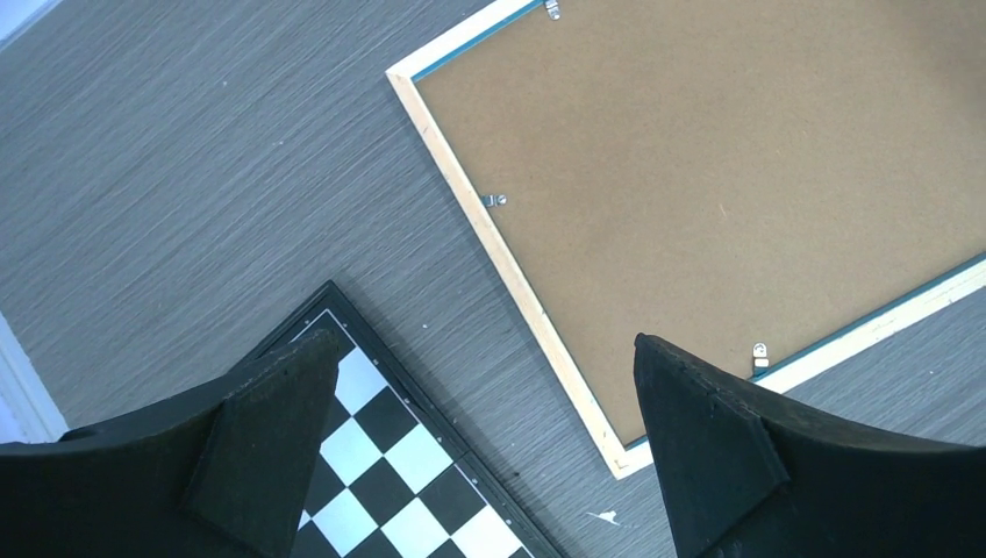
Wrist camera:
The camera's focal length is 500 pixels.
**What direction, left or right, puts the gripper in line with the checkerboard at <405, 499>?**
Left, I think.

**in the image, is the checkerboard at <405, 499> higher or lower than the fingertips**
In the image, the checkerboard at <405, 499> appears lower than the fingertips.

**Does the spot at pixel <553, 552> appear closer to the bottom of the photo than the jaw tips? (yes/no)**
Yes.

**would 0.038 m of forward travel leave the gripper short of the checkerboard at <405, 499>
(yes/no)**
No.

